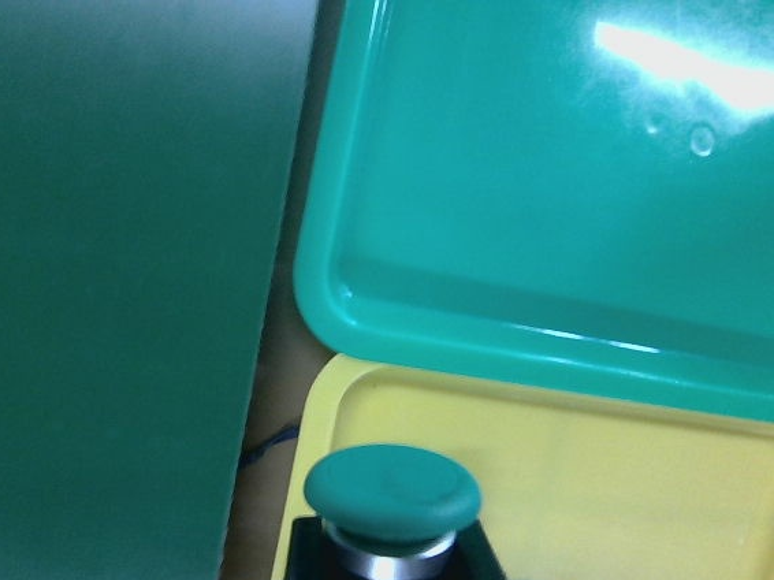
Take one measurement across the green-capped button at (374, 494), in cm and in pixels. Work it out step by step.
Actual size: about 3.9 cm
Edges: (305, 494), (479, 494)
Size in pixels = 479 - 305 = 174 px
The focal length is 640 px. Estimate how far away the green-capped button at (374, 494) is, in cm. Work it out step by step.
Depth = focal length * actual size / size in pixels = 640 * 3.9 / 174 = 14.3 cm
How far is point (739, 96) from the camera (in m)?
0.308
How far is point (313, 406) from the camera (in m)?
0.268
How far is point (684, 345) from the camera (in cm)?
32.6
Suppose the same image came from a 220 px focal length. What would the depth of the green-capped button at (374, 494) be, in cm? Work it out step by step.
Depth = focal length * actual size / size in pixels = 220 * 3.9 / 174 = 4.9 cm
